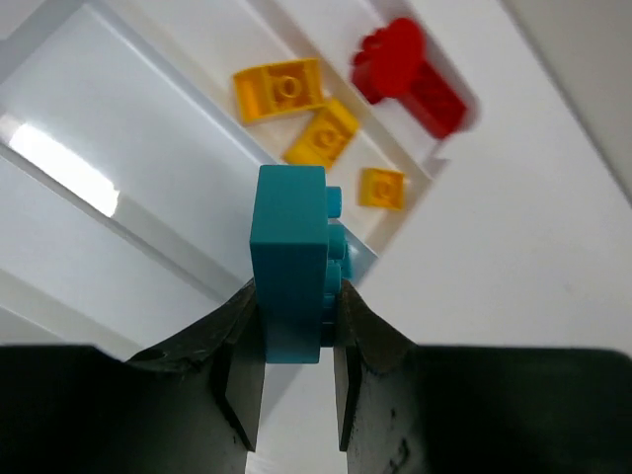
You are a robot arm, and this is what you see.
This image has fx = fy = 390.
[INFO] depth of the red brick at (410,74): 288 mm.
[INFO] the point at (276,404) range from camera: 327 mm.
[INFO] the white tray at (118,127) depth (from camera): 247 mm.
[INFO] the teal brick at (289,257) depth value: 93 mm.
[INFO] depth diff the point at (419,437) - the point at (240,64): -235 mm.
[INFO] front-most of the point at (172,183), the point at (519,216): The point at (172,183).
